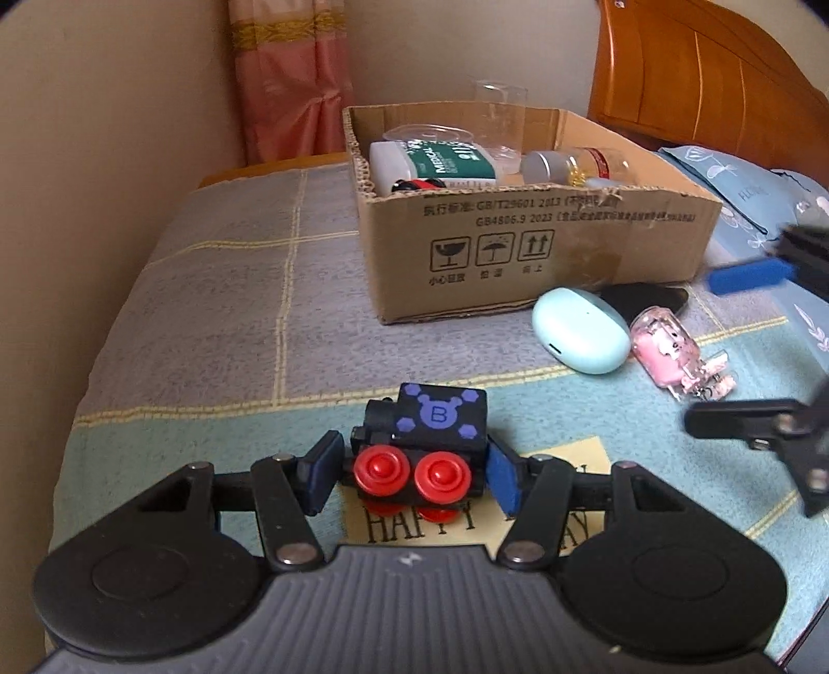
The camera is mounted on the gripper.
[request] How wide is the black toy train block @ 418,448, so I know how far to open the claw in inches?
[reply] I'd say 1.9 inches.
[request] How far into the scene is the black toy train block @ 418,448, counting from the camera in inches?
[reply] 5.2 inches or so.
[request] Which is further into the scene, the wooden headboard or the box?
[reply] The wooden headboard is the more distant one.
